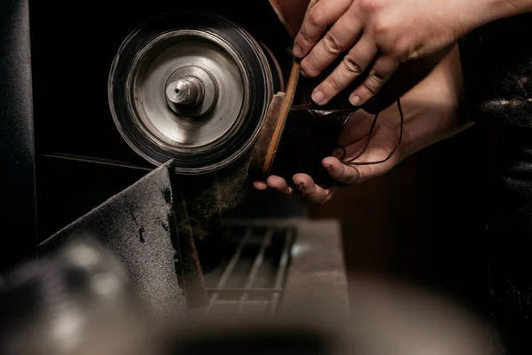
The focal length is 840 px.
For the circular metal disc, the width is 18.0 centimeters.
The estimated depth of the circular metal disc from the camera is 91.7 centimeters.
